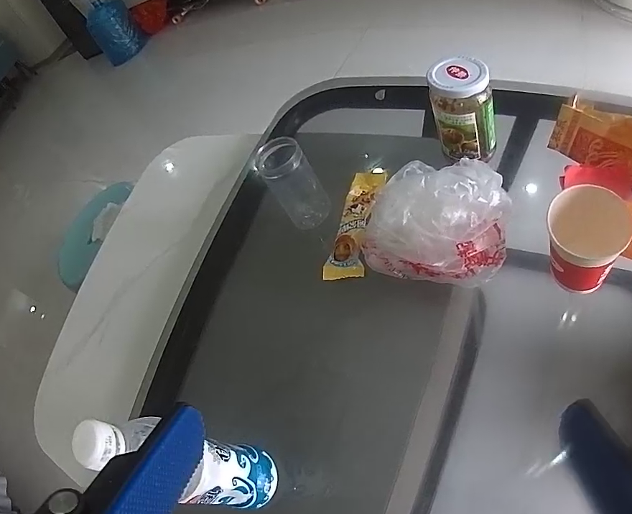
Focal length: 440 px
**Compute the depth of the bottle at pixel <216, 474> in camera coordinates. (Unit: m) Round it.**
0.29 metres, roughly.

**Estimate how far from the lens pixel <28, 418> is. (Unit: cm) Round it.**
That's 126 centimetres.

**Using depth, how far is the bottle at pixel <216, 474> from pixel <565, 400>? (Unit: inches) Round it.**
Roughly 26 inches.

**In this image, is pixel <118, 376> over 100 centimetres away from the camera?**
nope

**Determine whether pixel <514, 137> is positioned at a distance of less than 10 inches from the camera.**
nope

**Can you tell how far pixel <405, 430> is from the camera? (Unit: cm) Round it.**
I'd say 39 centimetres.

